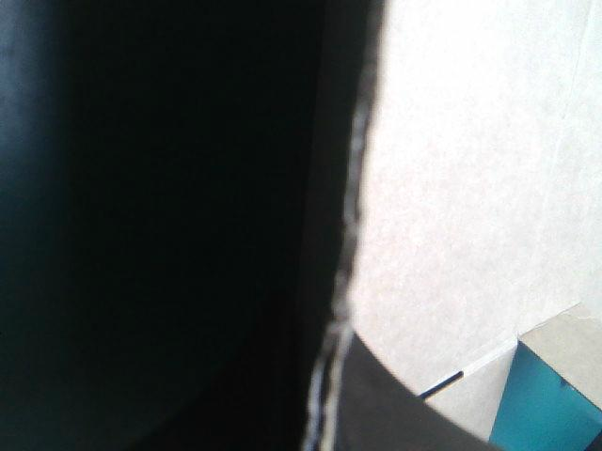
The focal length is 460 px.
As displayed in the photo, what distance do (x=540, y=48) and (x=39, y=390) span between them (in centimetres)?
23.0

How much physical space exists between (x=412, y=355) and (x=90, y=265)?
0.157 metres

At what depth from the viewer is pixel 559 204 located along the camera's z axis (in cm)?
27.4

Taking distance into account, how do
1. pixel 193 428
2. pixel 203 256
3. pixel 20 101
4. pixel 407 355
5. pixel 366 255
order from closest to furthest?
pixel 193 428
pixel 20 101
pixel 203 256
pixel 366 255
pixel 407 355

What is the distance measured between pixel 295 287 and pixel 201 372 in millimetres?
39

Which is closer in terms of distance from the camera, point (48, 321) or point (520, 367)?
point (48, 321)

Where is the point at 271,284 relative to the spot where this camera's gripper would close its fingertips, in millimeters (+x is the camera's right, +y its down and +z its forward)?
(-10, -6, 24)

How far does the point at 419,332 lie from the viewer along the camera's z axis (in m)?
0.212

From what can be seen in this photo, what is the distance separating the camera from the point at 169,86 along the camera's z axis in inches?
4.17

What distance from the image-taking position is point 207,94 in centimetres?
11.2

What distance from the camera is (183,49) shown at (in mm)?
106

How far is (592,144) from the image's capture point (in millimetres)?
280

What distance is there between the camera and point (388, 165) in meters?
0.168

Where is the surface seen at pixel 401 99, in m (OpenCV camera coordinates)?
(0.036, -0.036, 0.162)

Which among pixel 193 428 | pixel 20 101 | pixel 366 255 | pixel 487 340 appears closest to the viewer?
pixel 193 428

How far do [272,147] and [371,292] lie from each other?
8.1 cm

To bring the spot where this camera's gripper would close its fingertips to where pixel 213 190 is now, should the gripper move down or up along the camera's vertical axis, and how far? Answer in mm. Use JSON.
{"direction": "up", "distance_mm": 35}

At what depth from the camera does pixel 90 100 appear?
0.316 feet

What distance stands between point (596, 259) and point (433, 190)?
22.8 cm

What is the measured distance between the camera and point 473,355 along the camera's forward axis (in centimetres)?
25.5

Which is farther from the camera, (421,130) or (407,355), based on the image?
(407,355)

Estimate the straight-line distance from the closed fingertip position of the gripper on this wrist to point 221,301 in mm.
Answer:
27

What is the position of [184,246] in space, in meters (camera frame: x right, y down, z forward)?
(-0.029, 0.011, 0.120)

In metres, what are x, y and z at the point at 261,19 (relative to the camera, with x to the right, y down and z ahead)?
(-0.009, -0.046, 0.116)

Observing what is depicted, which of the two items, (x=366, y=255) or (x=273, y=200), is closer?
(x=273, y=200)

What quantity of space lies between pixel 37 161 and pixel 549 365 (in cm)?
29.3

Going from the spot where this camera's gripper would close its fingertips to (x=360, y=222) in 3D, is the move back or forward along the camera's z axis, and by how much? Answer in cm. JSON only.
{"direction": "forward", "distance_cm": 4.7}
